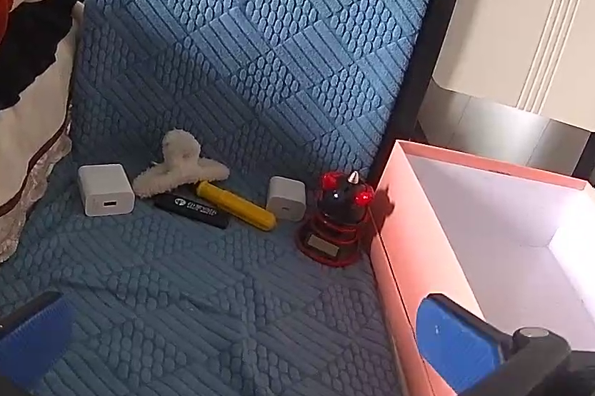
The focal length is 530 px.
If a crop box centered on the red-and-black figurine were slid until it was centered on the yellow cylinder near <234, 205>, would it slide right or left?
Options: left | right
left
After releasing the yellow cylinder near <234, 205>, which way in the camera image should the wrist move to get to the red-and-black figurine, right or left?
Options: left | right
right
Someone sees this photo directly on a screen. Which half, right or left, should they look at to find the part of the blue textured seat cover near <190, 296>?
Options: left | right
left
